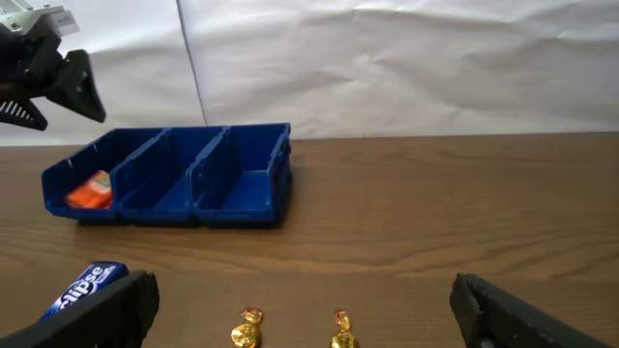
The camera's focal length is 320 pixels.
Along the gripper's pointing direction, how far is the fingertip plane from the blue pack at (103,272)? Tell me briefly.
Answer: The axial distance from the jaws to the blue pack at (103,272) is 15.5 centimeters.
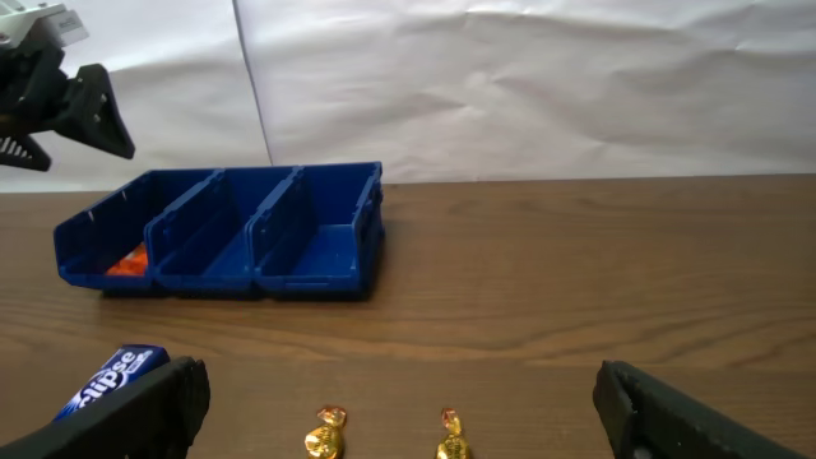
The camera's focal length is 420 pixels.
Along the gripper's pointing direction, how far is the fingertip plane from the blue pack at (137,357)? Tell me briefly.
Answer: The axial distance from the jaws to the blue pack at (137,357) is 15.6 centimeters.
